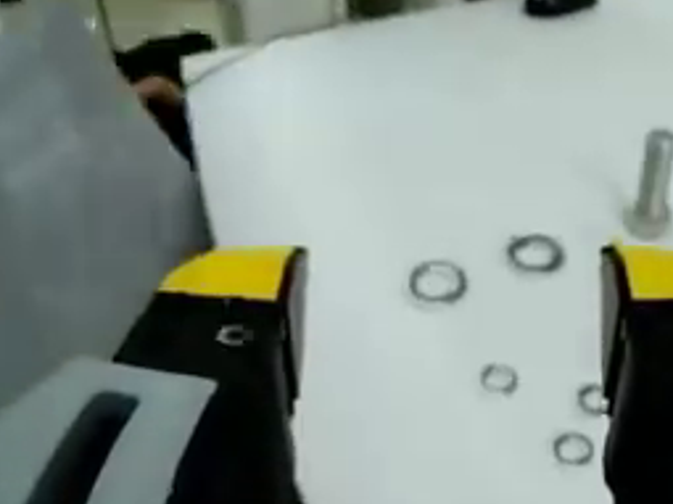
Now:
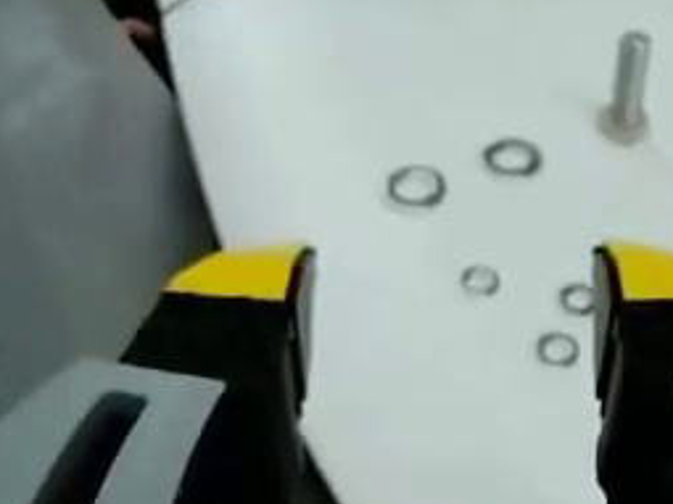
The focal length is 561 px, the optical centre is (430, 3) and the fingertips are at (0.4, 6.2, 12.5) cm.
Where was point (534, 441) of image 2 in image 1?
out of view
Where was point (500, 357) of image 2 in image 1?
[515, 453]
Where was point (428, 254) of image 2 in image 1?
[448, 351]
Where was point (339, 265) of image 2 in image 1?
[357, 352]
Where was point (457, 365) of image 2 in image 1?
[473, 461]
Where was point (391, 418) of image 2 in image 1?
out of view
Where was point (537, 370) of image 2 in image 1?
[552, 468]
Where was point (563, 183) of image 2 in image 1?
[584, 279]
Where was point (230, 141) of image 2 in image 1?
[252, 225]
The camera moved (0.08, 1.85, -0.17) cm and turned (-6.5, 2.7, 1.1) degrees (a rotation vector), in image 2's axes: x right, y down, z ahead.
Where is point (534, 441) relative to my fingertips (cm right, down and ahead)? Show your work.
In image 1: out of view, so can't triangulate
Estimated depth ≈ 16.2 cm
Right of the camera ≈ 3.9 cm
Down from the camera ≈ 16.7 cm
From the fingertips = (right, down, depth) − fingertips = (3.9, 16.7, 16.2) − (0.4, 6.2, 12.5) = (3.5, 10.5, 3.7) cm
Is that point where the fingertips would close? no
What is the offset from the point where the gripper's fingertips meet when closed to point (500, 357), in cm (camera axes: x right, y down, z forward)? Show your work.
In image 1: (515, 453)
Lens distortion: too large to triangulate
Estimated depth ≈ 20.1 cm
Right of the camera ≈ 2.9 cm
Down from the camera ≈ 14.9 cm
From the fingertips = (right, down, depth) − fingertips = (2.9, 14.9, 20.1) − (0.4, 6.2, 12.5) = (2.5, 8.7, 7.6) cm
Is that point where the fingertips would close? no
